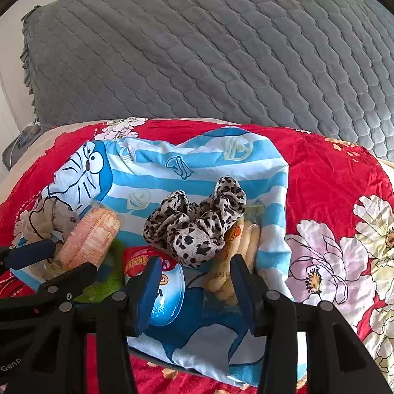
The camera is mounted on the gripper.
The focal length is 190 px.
Assess if the scrunchie at 199,224 is at a larger distance from the camera than the grey quilted cover at 229,60.
Answer:
no
Depth estimate for the red floral bedspread at 335,194, please. A rough figure will do. Spell it out.
Answer:
two hundred four millimetres
Is it point 55,118 or point 315,206 that's closer to the camera?
Answer:
point 315,206
How far is point 126,133 from me, looking through this camera? A rough figure will do. Spell it out.
Answer:
three hundred sixty-three millimetres
Who's farther from the camera here, point 68,111 or point 215,76?
Answer:
point 68,111
How far back from the lens is point 302,179? A rough figure will do. Spell it out.
Answer:
two hundred twenty-nine millimetres
